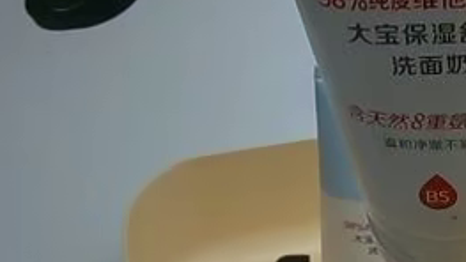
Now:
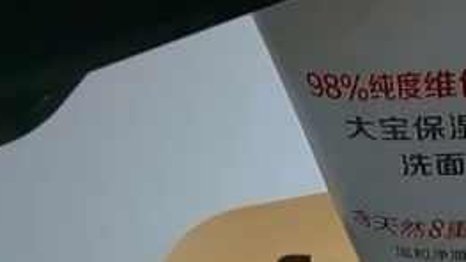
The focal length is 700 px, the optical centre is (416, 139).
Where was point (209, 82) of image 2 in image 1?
[177, 45]
